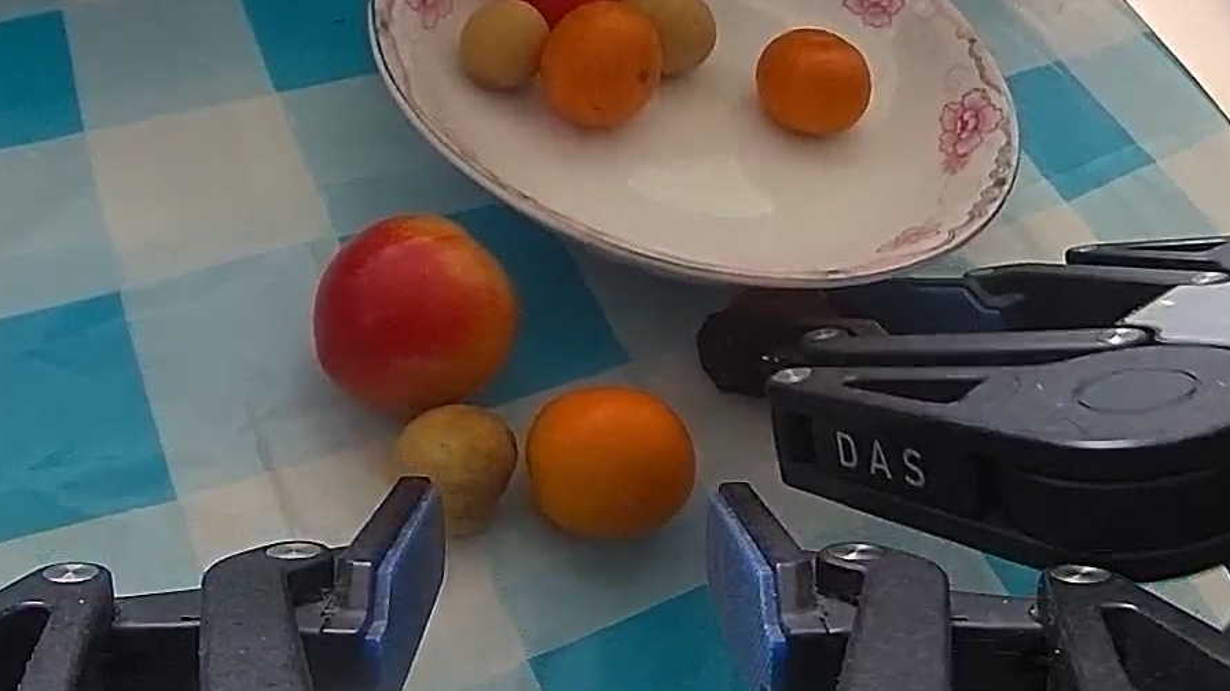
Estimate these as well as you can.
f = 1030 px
Along the camera's left-right direction, which way would the big red fruit at pixel (412, 316) have to move to get farther from the orange at pixel (610, 459): right or left?
(A) right
(B) left
(B) left
Rotating the image by a half turn, which half holds the big red fruit at pixel (412, 316), right or left?
(A) right
(B) left
(A) right
